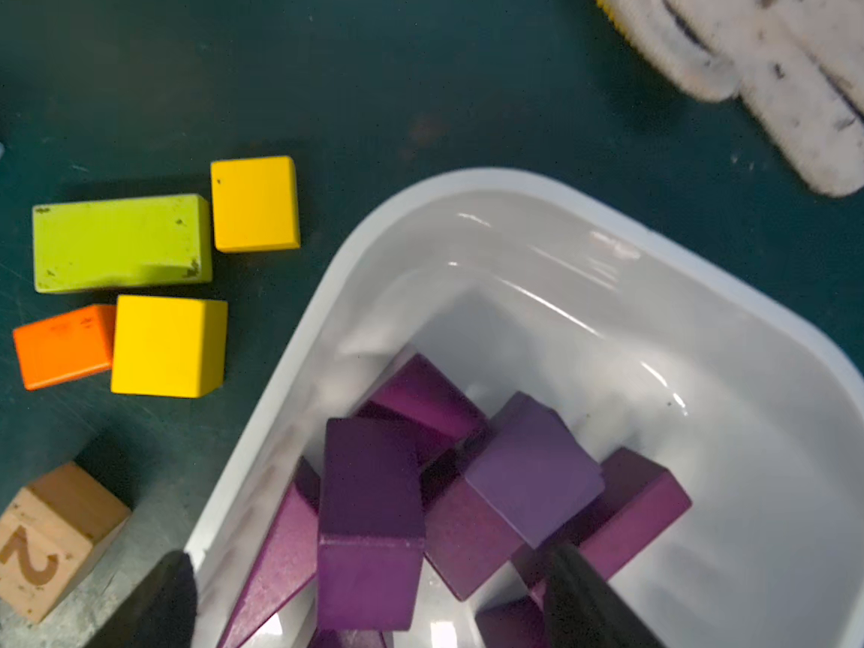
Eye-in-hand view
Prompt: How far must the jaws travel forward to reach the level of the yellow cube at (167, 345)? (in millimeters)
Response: about 79 mm

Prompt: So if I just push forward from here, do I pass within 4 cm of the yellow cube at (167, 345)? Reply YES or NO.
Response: NO

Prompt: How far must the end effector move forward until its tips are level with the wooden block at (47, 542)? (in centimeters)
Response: about 4.8 cm

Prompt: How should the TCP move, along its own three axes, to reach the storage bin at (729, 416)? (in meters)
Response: 0.133 m to the right, then 0.030 m down, then 0.084 m forward

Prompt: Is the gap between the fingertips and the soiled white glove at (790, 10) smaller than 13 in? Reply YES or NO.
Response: YES

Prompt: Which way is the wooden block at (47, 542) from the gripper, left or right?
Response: left

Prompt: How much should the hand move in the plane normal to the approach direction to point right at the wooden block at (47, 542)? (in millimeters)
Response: 101 mm to the left, then 50 mm down

